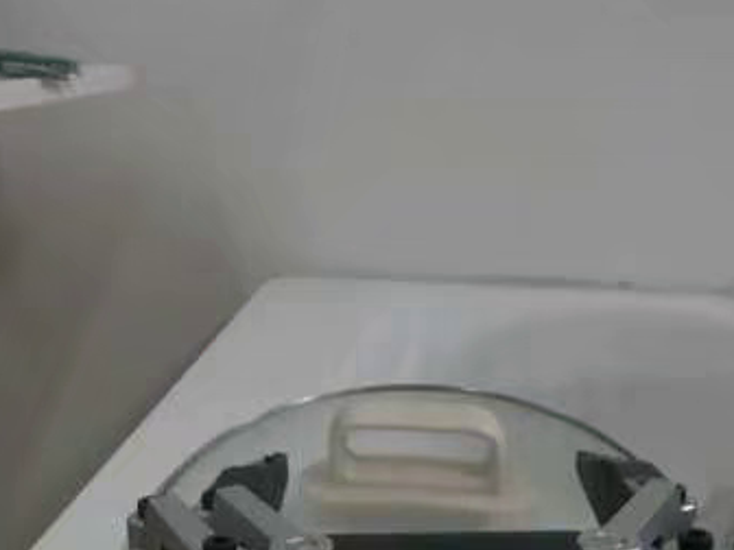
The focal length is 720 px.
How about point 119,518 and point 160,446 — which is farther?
point 160,446

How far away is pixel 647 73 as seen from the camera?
0.62 meters

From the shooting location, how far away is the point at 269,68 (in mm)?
677

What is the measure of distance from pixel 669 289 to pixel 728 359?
0.480 feet

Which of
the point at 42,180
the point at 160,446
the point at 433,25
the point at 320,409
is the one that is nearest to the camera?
the point at 160,446

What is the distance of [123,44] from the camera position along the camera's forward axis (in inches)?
27.35

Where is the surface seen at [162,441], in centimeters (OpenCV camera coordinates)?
(-12.6, 10.4, 44.8)

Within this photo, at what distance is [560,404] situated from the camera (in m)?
0.48

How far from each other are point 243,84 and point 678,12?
391mm

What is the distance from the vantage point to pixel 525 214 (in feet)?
2.23

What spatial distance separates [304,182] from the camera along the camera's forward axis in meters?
0.71

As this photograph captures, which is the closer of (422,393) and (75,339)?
(422,393)

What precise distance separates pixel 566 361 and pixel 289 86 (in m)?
0.36

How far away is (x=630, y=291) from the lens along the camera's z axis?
0.68 m

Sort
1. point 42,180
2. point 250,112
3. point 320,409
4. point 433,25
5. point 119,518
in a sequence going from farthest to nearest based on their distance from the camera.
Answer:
point 42,180 → point 250,112 → point 433,25 → point 320,409 → point 119,518

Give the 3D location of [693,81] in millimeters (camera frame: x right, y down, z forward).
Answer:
(284, -167, 614)

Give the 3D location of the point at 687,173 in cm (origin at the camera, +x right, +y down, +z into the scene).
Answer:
(29.1, -9.2, 64.0)

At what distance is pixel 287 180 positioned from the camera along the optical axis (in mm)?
709

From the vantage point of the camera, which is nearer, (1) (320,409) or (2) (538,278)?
(1) (320,409)

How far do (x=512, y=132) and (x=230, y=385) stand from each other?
0.34 m

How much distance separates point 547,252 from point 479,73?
180mm

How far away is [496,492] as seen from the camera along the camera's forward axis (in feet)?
1.12

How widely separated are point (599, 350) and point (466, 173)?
21.4 cm
